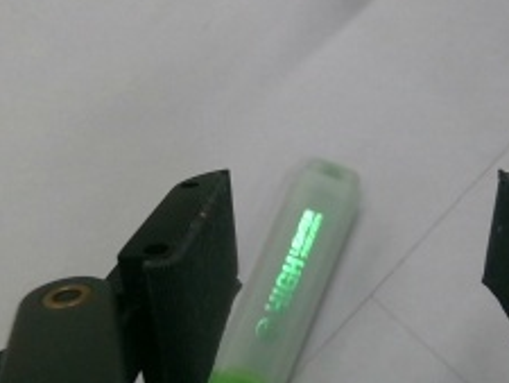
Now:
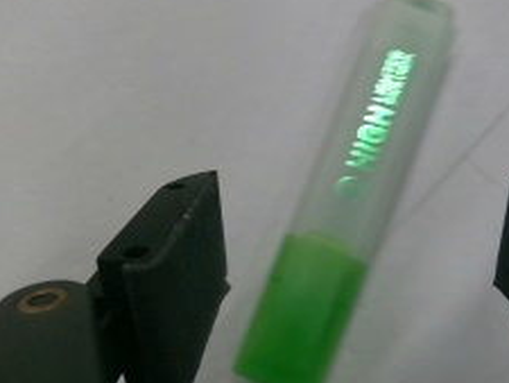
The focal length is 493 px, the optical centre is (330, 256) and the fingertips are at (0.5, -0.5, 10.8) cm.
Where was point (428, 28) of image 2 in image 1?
[336, 193]
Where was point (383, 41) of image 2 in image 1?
[299, 203]
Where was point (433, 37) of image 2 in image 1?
[340, 200]
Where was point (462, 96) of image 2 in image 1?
[369, 243]
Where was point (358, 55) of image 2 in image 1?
[279, 212]
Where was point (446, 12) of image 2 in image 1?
[352, 178]
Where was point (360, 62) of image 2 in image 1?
[280, 219]
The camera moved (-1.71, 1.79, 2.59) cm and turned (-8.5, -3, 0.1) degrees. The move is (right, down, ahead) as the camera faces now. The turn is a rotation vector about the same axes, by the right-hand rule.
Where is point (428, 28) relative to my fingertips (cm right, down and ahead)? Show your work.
Match in image 1: (336, 193)
Lens distortion: small
With the camera's turn undone = (336, 193) rotated by (8.5, 3, -0.1) degrees = (362, 116)
Shift in y = 116 - 28 = 88 px
Pixels from centre = 116 - 256 = -140 px
Depth = (focal length * move down - pixels from centre * move ahead) / shift = (493 * 1.79 - (-140) * 2.59) / 88 = (882.47 - (-362.6)) / 88 = 1245.07 / 88 = 14.1 cm
Right of the camera = (x - centre x) * depth / focal length = (428 - 330) * 14.1 / 493 = 2.8 cm
Down from the camera = (y - centre y) * depth / focal length = (28 - 256) * 14.1 / 493 = -6.5 cm
Offset = (right, down, depth) - fingertips = (2.8, -6.5, 14.1) - (0.5, -0.5, 10.8) = (2.3, -6.0, 3.3) cm
Between the fingers? no
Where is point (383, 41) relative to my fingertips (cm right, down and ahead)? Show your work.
Match in image 1: (299, 203)
Lens distortion: small
With the camera's turn undone = (299, 203) rotated by (8.5, 3, -0.1) degrees = (324, 127)
Shift in y = 127 - 41 = 86 px
Pixels from centre = 127 - 256 = -129 px
Depth = (focal length * move down - pixels from centre * move ahead) / shift = (493 * 1.79 - (-129) * 2.59) / 86 = (882.47 - (-334.11)) / 86 = 1216.58 / 86 = 14.1 cm
Right of the camera = (x - centre x) * depth / focal length = (383 - 330) * 14.1 / 493 = 1.5 cm
Down from the camera = (y - centre y) * depth / focal length = (41 - 256) * 14.1 / 493 = -6.1 cm
Offset = (right, down, depth) - fingertips = (1.5, -6.1, 14.1) - (0.5, -0.5, 10.8) = (1.0, -5.6, 3.3) cm
Between the fingers? no
